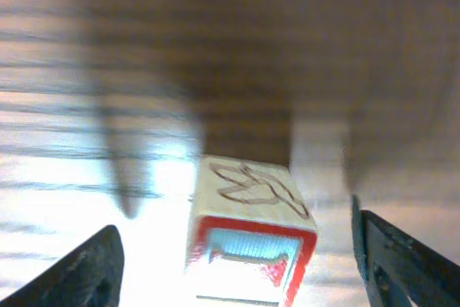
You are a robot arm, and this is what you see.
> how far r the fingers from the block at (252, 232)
About 26 millimetres.
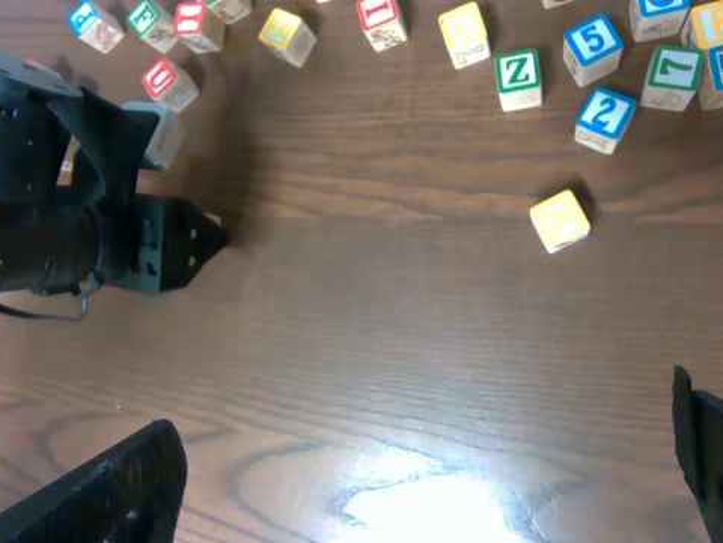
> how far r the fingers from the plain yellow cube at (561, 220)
About 259 millimetres.
